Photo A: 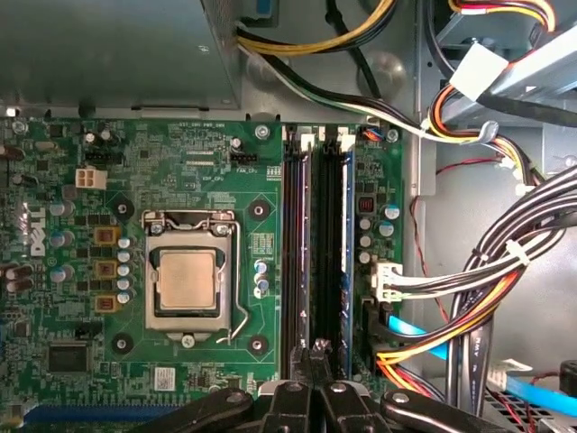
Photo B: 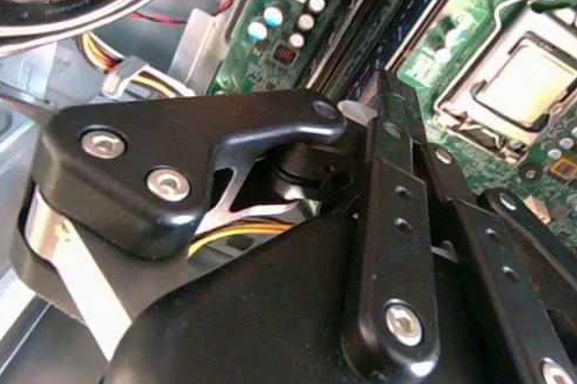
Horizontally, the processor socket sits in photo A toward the left.
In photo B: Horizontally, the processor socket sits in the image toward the right.
